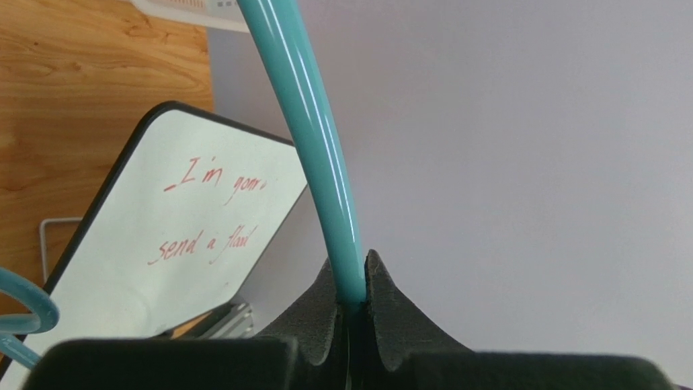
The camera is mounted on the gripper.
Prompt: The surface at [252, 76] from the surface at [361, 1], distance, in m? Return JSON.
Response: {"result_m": 0.217}

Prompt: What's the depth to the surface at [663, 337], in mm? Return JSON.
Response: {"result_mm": 641}

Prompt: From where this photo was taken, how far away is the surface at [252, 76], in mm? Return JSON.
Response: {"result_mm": 741}

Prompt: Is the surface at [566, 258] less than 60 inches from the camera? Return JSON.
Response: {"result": true}

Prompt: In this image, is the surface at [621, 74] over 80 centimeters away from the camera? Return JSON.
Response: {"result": false}

